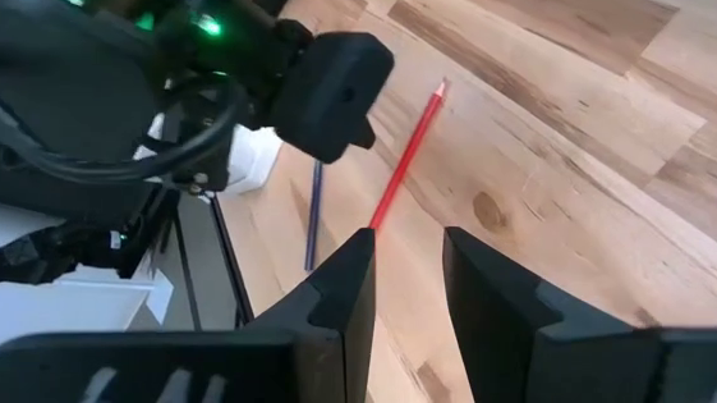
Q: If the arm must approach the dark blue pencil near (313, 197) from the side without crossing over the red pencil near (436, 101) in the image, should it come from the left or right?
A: Left
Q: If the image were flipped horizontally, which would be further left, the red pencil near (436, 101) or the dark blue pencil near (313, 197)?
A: The red pencil
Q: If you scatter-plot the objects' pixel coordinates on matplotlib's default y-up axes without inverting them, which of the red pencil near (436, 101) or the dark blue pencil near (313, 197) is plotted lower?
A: The red pencil
